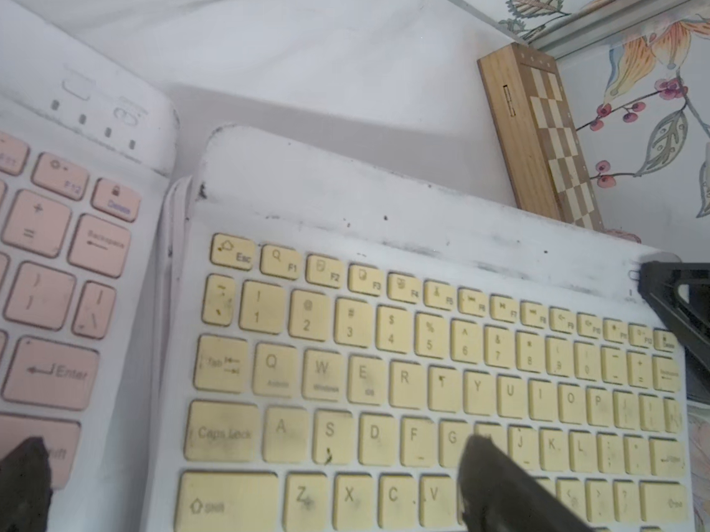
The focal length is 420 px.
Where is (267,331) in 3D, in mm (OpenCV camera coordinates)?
(-28, 19, 127)

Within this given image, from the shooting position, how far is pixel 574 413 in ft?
0.671

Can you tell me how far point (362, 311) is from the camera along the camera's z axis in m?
0.150

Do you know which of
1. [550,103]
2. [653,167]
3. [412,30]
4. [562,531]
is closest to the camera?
[562,531]

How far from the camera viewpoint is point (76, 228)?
102 millimetres

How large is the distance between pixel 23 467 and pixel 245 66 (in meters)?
0.150

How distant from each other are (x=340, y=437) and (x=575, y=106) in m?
0.614

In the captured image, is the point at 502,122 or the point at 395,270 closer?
the point at 395,270

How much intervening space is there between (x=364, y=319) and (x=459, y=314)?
0.045m

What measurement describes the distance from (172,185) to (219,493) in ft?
0.286

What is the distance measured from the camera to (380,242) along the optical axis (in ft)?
0.519

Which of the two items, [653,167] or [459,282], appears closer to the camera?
[459,282]

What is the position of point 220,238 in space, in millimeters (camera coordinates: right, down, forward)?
(-41, -8, 121)

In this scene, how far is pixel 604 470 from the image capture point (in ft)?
0.679

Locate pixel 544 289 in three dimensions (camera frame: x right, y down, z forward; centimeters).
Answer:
(7.7, 0.8, 20.5)

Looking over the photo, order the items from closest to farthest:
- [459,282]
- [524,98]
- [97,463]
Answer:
[97,463] → [459,282] → [524,98]

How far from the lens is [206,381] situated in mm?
114

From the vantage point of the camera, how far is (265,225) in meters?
0.130

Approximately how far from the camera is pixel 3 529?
0.069 m

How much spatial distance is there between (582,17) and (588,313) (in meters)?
0.501

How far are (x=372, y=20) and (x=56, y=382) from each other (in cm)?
25.0

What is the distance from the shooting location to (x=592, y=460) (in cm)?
20.5

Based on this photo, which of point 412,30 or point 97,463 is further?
point 412,30
